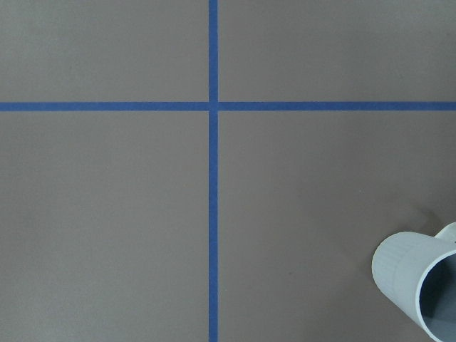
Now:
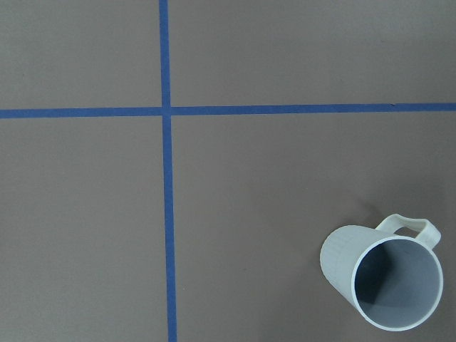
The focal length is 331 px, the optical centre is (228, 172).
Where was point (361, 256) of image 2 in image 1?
[428, 269]
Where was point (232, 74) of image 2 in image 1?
[283, 68]
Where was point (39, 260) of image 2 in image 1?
[83, 254]
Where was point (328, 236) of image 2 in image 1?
[382, 243]
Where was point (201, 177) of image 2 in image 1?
[248, 176]
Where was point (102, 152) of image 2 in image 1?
[148, 147]
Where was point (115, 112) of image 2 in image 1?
[161, 107]
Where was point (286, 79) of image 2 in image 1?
[340, 74]
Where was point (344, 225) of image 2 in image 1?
[399, 231]
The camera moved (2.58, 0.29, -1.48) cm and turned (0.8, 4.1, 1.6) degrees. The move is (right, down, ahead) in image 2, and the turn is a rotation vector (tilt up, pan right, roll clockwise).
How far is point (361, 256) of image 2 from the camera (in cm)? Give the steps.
Match in image 1: (428, 269)
Lens distortion: small
Corrected for the turn = (428, 269) rotated by (-0.8, -4.1, -1.6) degrees = (400, 265)
Parallax in x = 400 - 361 = 39 px
Pixels from centre = 400 - 228 = 172 px
Depth = (focal length * move right - pixels from centre * move ahead) / parallax = (331 * 2.58 - 172 * (-1.48)) / 39 = (853.98 - (-254.56)) / 39 = 1108.54 / 39 = 28.4 cm
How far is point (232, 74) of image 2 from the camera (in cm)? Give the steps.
Match in image 1: (283, 68)
Lens distortion: small
Corrected for the turn = (283, 68) rotated by (-0.8, -4.1, -1.6) degrees = (256, 73)
Parallax in x = 256 - 232 = 24 px
Pixels from centre = 256 - 228 = 28 px
Depth = (focal length * move right - pixels from centre * move ahead) / parallax = (331 * 2.58 - 28 * (-1.48)) / 24 = (853.98 - (-41.44)) / 24 = 895.42 / 24 = 37.3 cm
